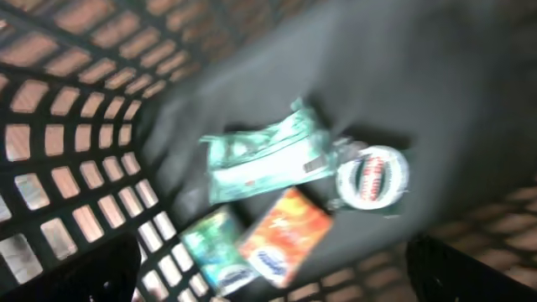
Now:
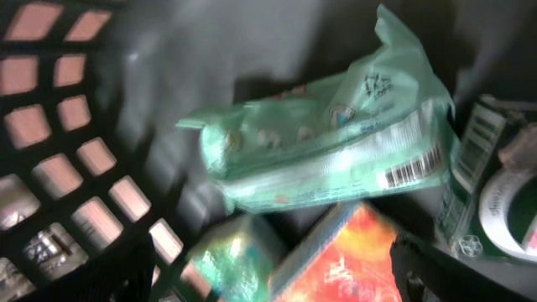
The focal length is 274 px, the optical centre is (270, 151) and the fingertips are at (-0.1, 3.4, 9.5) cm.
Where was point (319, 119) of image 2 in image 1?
[271, 140]
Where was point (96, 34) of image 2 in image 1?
[152, 96]
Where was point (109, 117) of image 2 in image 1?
[139, 142]
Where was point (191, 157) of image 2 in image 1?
[189, 171]
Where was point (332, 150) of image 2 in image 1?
[277, 152]
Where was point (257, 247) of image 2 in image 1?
[231, 222]
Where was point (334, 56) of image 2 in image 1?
[277, 116]
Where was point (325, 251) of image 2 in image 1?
[272, 211]
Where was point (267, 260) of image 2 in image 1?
[235, 232]
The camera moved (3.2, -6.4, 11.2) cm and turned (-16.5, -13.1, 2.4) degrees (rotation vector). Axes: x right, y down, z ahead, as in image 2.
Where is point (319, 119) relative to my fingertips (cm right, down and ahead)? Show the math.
Match in image 1: (271, 140)
Lens distortion: small
Without the rotation = (271, 140) rotated by (16.5, 13.1, -2.4) degrees = (335, 54)
Shift in y = 54 - 119 = -65 px
Pixels from centre = 54 - 151 = -97 px
Depth = (focal length * move down - pixels from centre * move ahead) / shift = (274 * (-6.4) - (-97) * 11.2) / (-65) = (-1753.6 - (-1086.4)) / (-65) = -667.2 / (-65) = 10.3 cm
Right of the camera = (x - centre x) * depth / focal length = (319 - 270) * 10.3 / 274 = 1.8 cm
Down from the camera = (y - centre y) * depth / focal length = (119 - 151) * 10.3 / 274 = -1.2 cm
Offset = (right, down, depth) - fingertips = (1.8, -1.2, 10.3) - (-0.1, 3.4, 9.5) = (1.9, -4.6, 0.8) cm
If I closed now, would that point be between the fingertips? no
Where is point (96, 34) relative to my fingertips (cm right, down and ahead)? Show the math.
Match in image 1: (152, 96)
Lens distortion: small
Without the rotation = (152, 96) rotated by (16.5, 13.1, -2.4) degrees = (209, 18)
Shift in x = 209 - 96 = 113 px
Pixels from centre = 209 - 270 = -61 px
Depth = (focal length * move right - pixels from centre * move ahead) / shift = (274 * 3.2 - (-61) * 11.2) / 113 = (876.8 - (-683.2)) / 113 = 1560 / 113 = 13.8 cm
Right of the camera: about -8.9 cm
Down from the camera: about -6.0 cm
Offset = (right, down, depth) - fingertips = (-8.9, -6.0, 13.8) - (-0.1, 3.4, 9.5) = (-8.8, -9.4, 4.3) cm
If I closed now, would that point be between the fingertips? no
